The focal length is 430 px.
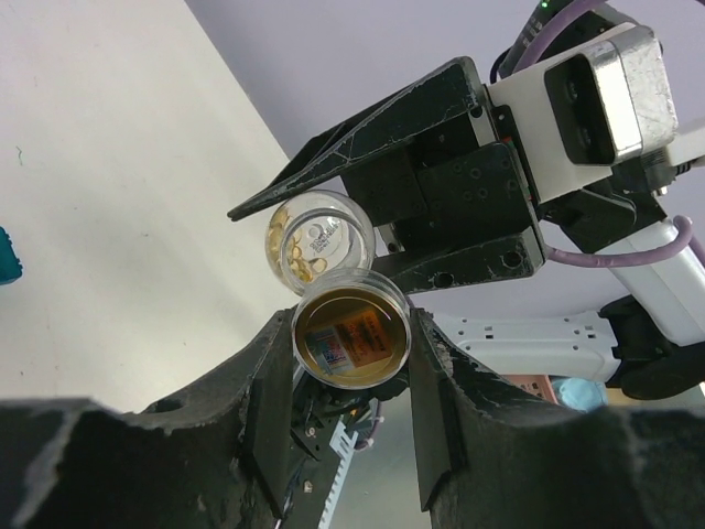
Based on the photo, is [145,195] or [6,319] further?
[145,195]

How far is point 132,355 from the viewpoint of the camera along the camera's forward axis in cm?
35.0

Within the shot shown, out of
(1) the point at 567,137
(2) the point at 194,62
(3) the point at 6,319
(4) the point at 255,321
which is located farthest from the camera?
(2) the point at 194,62

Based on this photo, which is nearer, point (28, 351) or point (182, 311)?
point (28, 351)

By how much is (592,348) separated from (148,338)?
421 mm

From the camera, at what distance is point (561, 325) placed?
1.485 feet

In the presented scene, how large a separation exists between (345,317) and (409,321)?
2.0 cm

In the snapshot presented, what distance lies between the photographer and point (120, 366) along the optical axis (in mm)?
338

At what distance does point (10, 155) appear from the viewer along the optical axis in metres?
0.329

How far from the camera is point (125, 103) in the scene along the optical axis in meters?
0.442

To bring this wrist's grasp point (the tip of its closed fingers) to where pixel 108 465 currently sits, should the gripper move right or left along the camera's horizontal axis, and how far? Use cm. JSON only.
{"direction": "left", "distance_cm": 1.6}

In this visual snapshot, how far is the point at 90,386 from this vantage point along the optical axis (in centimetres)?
31.5

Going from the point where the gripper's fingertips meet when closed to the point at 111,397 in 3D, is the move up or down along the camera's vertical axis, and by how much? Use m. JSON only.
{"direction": "down", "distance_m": 0.082}

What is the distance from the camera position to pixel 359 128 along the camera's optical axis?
0.188 metres

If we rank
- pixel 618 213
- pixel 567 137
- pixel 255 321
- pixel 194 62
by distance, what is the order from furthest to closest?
pixel 194 62, pixel 255 321, pixel 618 213, pixel 567 137

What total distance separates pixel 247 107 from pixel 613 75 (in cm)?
57.3

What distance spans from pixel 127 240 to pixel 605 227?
1.253ft

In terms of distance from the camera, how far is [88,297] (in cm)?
33.8

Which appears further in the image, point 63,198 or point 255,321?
point 255,321

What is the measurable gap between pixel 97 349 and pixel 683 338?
1.647 ft

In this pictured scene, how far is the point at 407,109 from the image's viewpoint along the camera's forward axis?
0.600 ft

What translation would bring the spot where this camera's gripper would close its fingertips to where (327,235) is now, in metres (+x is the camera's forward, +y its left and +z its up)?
(0.023, 0.010, 0.031)

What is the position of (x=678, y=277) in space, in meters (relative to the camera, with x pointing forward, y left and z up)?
(0.340, -0.255, -0.011)

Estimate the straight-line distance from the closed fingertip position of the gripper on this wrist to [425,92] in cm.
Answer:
10.0

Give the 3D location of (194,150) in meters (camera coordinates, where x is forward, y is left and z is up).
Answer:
(0.502, 0.193, 0.133)

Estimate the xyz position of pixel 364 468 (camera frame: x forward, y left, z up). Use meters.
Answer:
(0.538, -0.006, -0.258)

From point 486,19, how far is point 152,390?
1.957 feet
